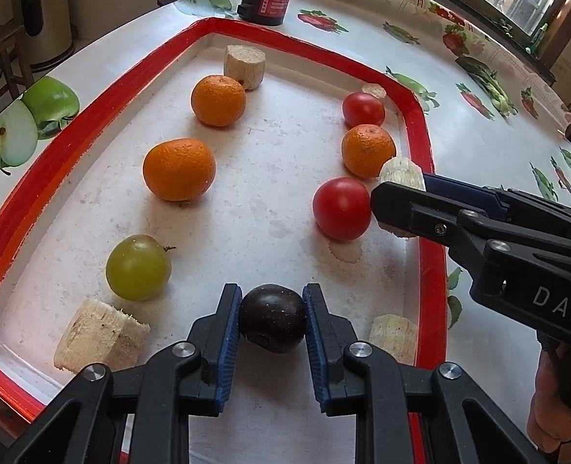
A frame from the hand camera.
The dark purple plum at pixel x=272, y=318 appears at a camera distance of 11 centimeters.
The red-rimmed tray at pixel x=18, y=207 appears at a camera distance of 10 centimeters.
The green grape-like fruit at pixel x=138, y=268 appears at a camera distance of 10 centimeters.
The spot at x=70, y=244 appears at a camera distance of 12 centimeters.
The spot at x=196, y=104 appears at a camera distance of 17 centimeters.
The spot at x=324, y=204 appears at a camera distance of 15 centimeters.
